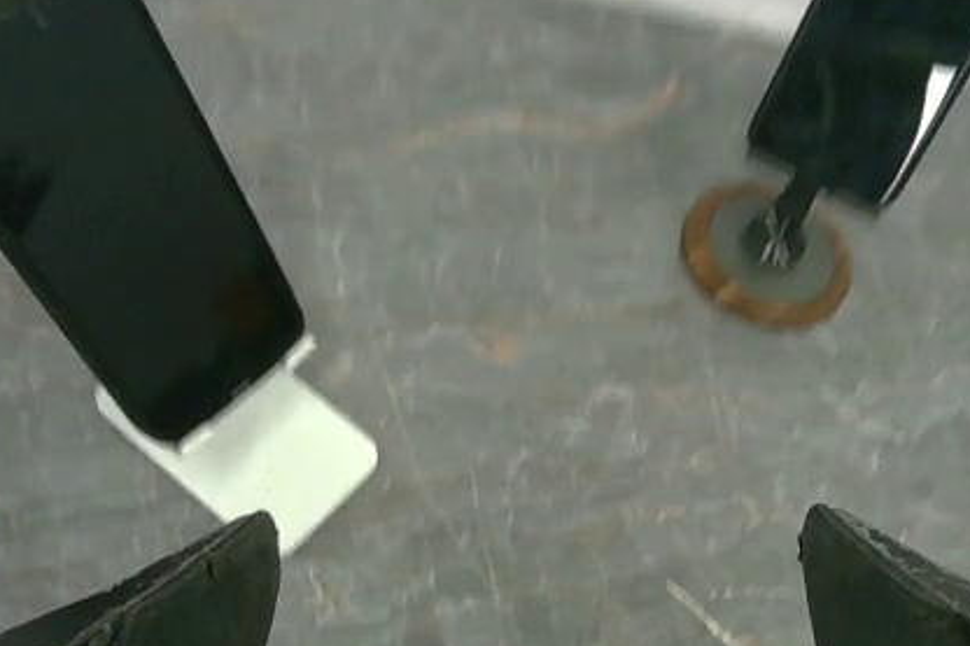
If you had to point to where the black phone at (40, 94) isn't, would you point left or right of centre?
right
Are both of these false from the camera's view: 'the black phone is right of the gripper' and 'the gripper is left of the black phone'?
yes
